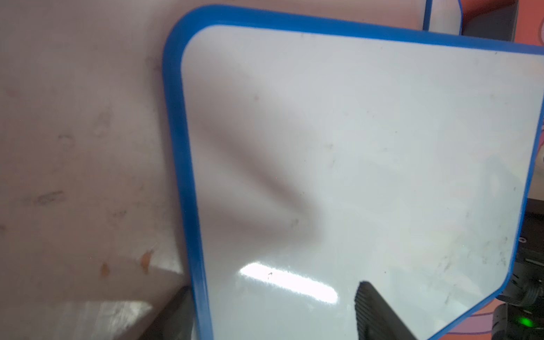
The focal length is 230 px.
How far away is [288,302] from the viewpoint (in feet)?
0.380

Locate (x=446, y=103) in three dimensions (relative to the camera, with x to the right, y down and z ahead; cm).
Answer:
(9.6, -3.4, 13.0)

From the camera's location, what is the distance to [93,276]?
2.78 inches

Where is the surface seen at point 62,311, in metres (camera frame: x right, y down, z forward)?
(-0.060, 0.038, 0.066)

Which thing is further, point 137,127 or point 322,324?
point 322,324

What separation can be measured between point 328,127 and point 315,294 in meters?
0.080

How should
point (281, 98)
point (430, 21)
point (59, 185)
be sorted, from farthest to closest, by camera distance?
1. point (430, 21)
2. point (281, 98)
3. point (59, 185)

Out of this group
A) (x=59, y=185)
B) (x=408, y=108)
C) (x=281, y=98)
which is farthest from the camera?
(x=408, y=108)

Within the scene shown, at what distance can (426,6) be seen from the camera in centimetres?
27.6

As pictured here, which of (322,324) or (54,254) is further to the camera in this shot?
(322,324)

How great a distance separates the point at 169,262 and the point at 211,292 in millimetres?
22

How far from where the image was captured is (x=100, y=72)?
65mm

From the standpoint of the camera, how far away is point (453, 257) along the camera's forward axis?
0.550 feet

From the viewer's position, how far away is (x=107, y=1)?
63 mm

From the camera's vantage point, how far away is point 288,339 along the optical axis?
0.398 ft

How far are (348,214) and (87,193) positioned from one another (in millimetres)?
105

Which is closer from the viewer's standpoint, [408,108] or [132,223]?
[132,223]

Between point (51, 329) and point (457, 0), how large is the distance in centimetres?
57.7

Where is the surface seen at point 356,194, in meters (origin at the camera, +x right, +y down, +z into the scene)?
(0.041, 0.011, 0.116)

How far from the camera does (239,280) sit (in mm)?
102

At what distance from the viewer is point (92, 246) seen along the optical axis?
6.9cm

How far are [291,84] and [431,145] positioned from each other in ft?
0.306

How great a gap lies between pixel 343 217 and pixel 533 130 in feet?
0.594
